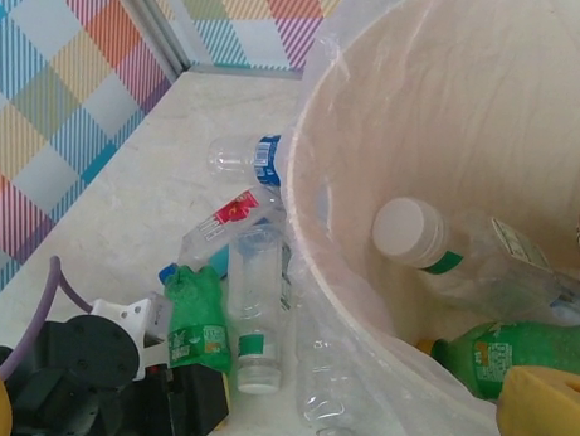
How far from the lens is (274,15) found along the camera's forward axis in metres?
0.74

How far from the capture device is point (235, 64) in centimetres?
87.5

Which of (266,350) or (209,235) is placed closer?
(266,350)

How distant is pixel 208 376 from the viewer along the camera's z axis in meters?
0.42

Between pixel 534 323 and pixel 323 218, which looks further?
pixel 534 323

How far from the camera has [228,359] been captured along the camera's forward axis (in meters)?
0.48

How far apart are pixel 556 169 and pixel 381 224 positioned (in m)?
0.15

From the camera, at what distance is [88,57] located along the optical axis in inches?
31.12

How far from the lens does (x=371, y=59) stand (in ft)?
0.88

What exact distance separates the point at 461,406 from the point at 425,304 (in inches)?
12.64

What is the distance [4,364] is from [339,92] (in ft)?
0.80

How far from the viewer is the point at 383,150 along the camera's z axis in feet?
1.01

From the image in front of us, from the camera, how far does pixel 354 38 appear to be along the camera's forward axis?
0.846 ft

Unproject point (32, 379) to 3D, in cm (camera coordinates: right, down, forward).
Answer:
(-14.7, 9.2, 26.9)

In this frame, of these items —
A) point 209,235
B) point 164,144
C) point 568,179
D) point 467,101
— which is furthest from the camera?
point 164,144

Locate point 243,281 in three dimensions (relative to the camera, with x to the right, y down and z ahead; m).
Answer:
(-0.047, 0.064, 0.495)

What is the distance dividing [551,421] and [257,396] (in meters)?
0.42
